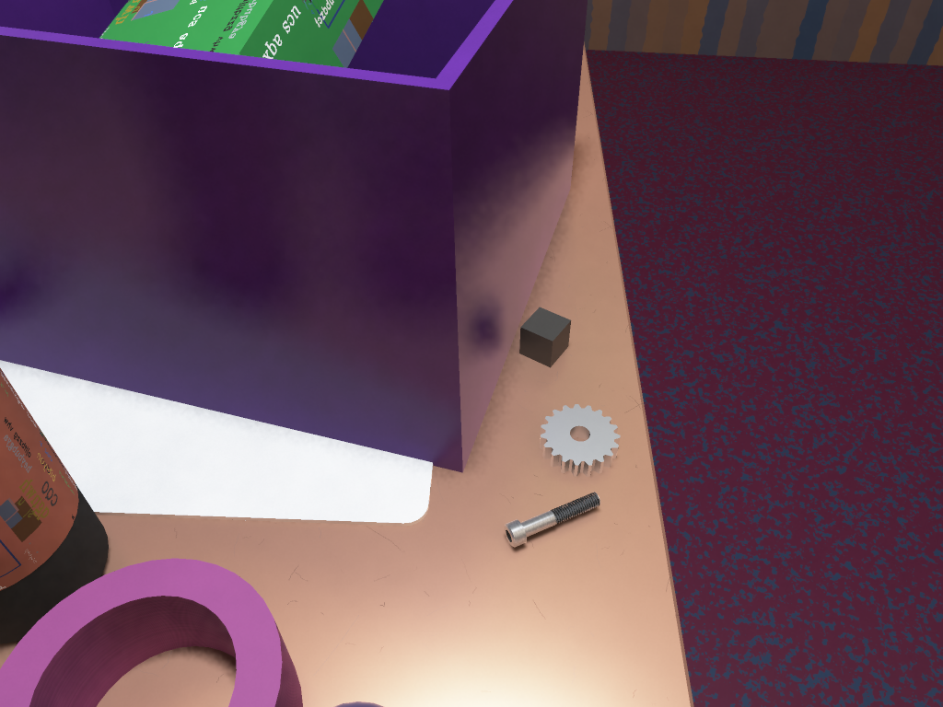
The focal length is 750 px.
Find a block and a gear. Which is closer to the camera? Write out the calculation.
Block: at (544, 337), depth ≈ 45.5 cm
Gear: at (577, 451), depth ≈ 40.8 cm
Depths: 40.8 < 45.5
Closer: gear
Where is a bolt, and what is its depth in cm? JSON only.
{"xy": [548, 518], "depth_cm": 37.9}
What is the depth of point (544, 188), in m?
0.491
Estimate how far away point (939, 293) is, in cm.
166.9
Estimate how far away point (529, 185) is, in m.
0.435
